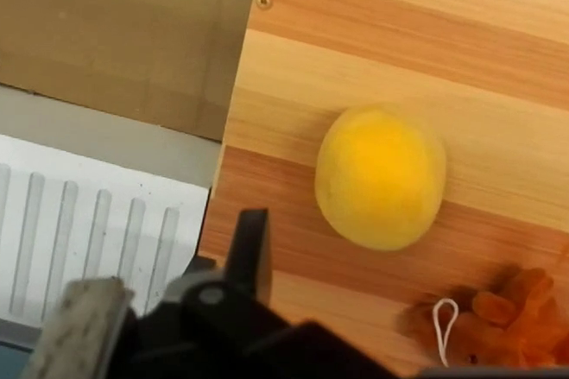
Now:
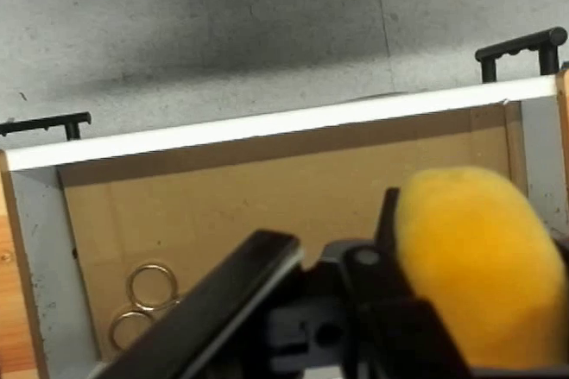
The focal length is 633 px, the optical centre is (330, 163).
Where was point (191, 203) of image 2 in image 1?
out of view
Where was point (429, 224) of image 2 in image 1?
moved
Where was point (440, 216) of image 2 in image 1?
moved
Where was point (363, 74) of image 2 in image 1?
out of view
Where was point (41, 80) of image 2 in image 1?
out of view
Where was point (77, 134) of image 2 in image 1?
out of view
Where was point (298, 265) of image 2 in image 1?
on the gripper
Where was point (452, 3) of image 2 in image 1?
out of view
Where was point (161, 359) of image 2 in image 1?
on the gripper
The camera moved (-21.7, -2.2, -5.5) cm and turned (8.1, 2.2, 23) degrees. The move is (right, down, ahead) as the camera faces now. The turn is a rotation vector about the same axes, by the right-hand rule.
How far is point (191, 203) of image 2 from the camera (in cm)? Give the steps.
Match in image 1: out of view, so can't triangulate
Estimated depth ≈ 45.1 cm
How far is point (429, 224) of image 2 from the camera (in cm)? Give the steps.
Match in image 1: it moved, so can't triangulate
Estimated depth ≈ 14.2 cm
